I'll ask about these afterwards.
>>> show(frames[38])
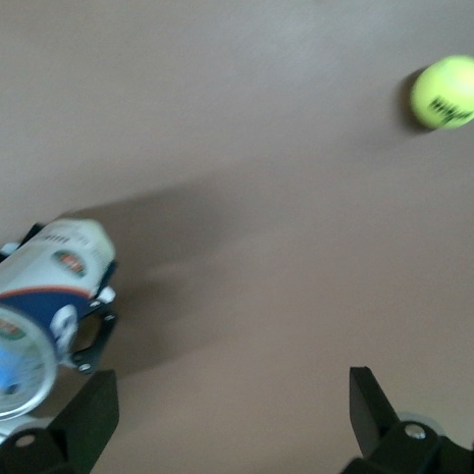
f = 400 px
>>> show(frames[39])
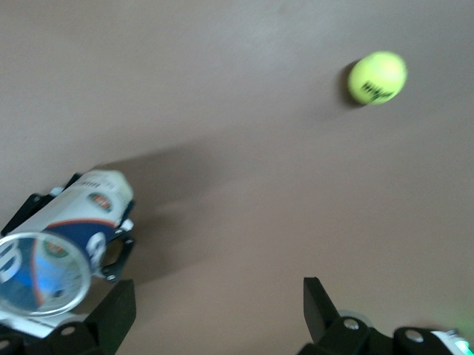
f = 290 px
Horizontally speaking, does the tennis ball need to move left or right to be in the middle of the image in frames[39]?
Left.

